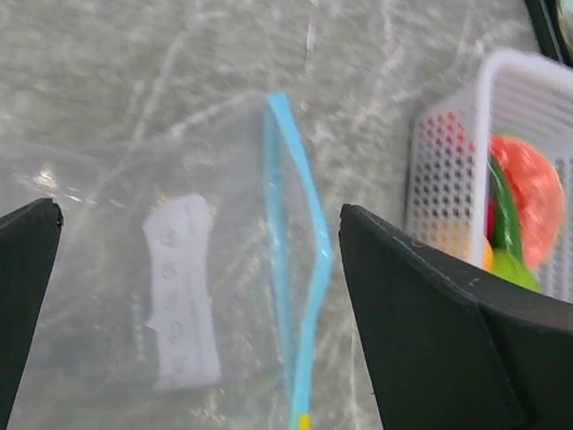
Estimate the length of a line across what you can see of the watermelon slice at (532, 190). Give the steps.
Actual size ≈ 12.3 cm
Endpoints: (517, 139), (551, 251)
Size in pixels = √((551 - 517)² + (251 - 139)²) = 117 px
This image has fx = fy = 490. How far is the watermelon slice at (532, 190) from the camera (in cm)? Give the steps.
Distance = focal length · actual size / size in pixels = 490 · 12.3 / 117 = 51.5 cm
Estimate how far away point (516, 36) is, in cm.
57.7
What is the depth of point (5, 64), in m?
0.32
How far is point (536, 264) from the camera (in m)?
0.51
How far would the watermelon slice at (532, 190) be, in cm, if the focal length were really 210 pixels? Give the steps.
Distance = focal length · actual size / size in pixels = 210 · 12.3 / 117 = 22.1 cm
